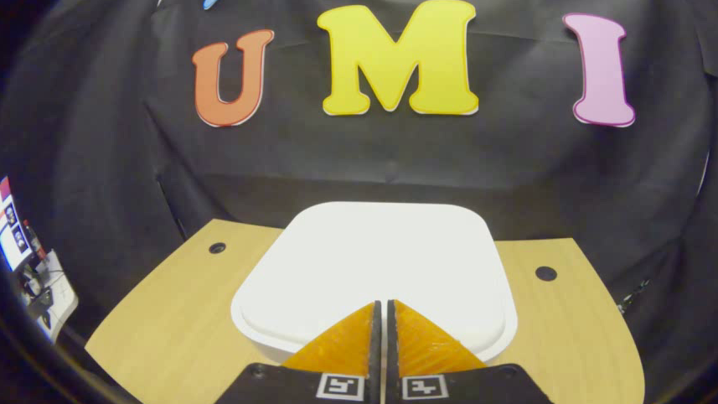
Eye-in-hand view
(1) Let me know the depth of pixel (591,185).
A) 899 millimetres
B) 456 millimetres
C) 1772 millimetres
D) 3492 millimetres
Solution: B)
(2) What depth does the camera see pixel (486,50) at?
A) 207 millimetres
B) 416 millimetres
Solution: B)
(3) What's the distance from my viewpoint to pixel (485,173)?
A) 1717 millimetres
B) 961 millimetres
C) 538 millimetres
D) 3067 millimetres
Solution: C)
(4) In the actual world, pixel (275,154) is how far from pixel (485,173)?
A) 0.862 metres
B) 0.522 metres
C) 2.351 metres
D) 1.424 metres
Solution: B)
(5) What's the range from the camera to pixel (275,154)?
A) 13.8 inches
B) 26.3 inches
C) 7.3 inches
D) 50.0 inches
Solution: B)
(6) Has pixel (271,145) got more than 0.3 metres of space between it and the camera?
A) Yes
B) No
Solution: A)
